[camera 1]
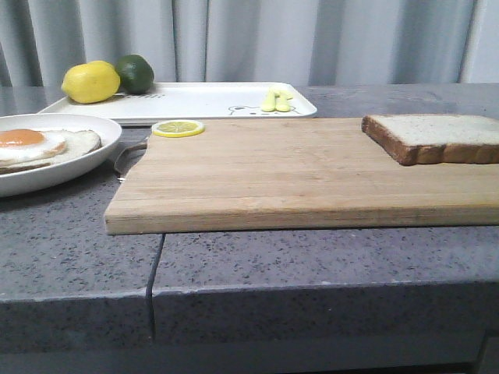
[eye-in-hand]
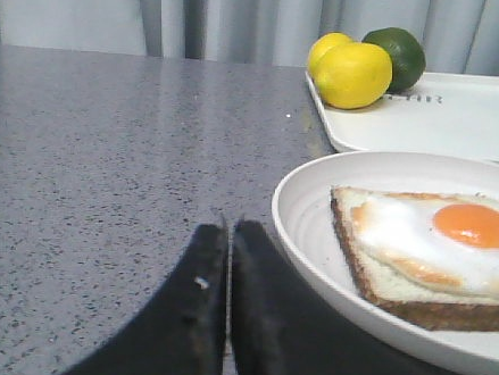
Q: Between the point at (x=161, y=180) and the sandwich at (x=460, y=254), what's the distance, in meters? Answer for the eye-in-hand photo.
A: Best guess: 0.19 m.
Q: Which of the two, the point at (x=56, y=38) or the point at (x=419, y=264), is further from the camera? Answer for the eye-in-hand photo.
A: Looks like the point at (x=56, y=38).
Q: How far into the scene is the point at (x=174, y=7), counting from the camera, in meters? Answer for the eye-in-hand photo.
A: Depth: 0.68 m.
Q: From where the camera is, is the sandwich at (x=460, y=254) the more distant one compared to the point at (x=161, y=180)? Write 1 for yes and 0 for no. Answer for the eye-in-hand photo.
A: 0
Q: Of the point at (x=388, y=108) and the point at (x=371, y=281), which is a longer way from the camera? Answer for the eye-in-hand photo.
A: The point at (x=388, y=108) lies farther out.
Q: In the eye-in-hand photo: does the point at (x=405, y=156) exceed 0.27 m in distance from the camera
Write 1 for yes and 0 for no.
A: 1
